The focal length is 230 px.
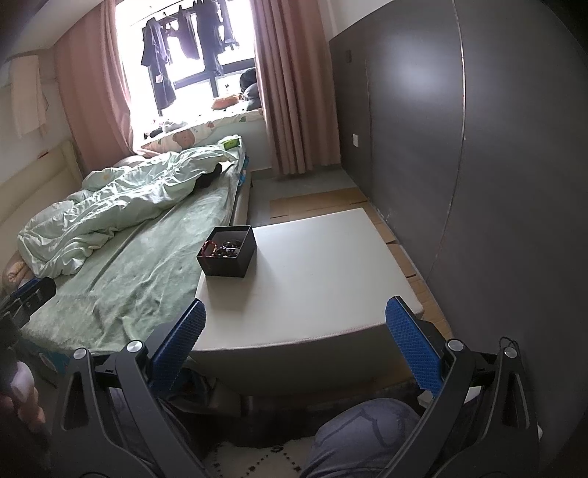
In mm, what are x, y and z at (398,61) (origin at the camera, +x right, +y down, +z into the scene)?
(438, -731, 660)

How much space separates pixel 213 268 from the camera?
0.48 meters

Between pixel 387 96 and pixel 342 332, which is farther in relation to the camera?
pixel 387 96

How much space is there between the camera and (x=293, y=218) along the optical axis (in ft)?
4.79

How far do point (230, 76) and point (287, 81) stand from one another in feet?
4.33

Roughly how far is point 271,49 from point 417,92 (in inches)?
48.72

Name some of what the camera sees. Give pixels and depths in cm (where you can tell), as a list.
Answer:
- dark panelled wall (459, 147): 52.3 cm
- low white table (312, 279): 45.4 cm
- bed (140, 257): 59.7 cm
- small black open box (227, 256)

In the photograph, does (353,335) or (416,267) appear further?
(416,267)

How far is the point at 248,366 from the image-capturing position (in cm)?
38.6

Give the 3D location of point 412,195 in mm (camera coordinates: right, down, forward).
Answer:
(533, -180, 906)

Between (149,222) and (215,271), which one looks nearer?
(215,271)

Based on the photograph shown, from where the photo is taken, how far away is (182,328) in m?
0.09

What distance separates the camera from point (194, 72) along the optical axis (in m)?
2.05

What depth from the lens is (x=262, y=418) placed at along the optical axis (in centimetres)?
54.8

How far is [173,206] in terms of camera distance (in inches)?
33.59

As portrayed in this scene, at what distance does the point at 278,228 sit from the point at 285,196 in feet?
3.77

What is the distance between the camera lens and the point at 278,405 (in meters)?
0.59

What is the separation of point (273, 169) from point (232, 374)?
1728mm
